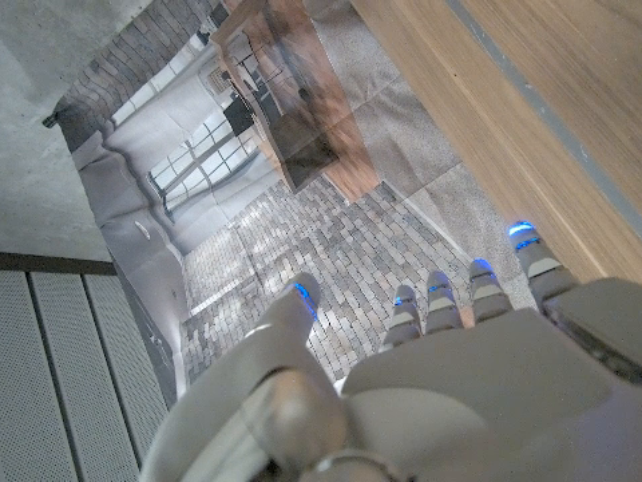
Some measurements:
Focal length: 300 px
lens-to-point column 23, row 304 distance ... 1328 mm
closest to lens, point column 87, row 236 or point column 438, row 70 ... point column 438, row 70
viewer distance to point column 594, row 161 ... 214 mm
point column 127, row 309 camera range ... 1629 mm
lens-to-point column 214, row 63 distance ... 778 mm
